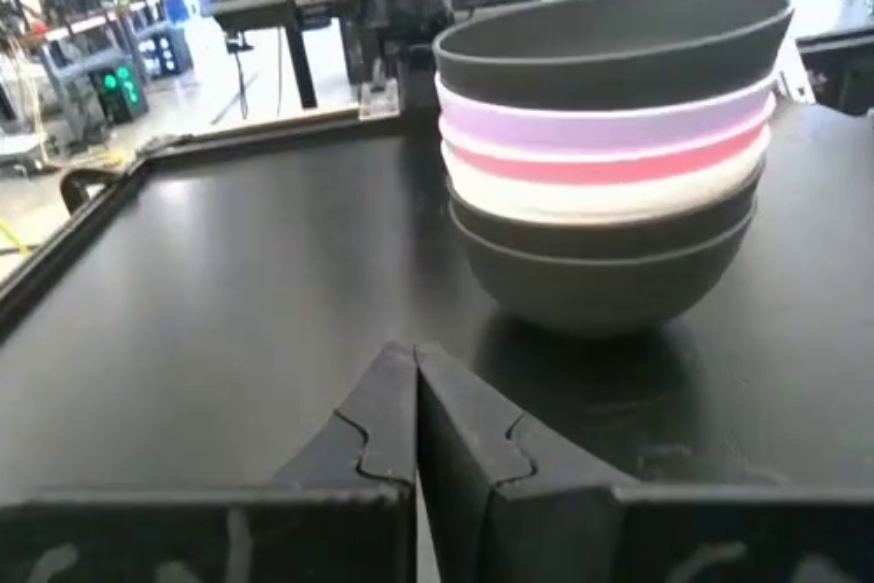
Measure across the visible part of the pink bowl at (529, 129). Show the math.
True size: about 12.7 cm
Edges: (443, 116), (753, 114)
Size in the image = sqrt((753 - 443)^2 + (116 - 114)^2) = 310 px
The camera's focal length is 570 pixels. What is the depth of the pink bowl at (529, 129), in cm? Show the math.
Distance from the camera = focal length * true size / size in the image = 570 * 12.7 / 310 = 23.4 cm
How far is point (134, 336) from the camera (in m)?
0.410
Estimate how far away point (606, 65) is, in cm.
20.6
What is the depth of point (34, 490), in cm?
29.6
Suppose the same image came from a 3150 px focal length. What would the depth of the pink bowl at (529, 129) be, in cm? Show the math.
Distance from the camera = focal length * true size / size in the image = 3150 * 12.7 / 310 = 129.0 cm
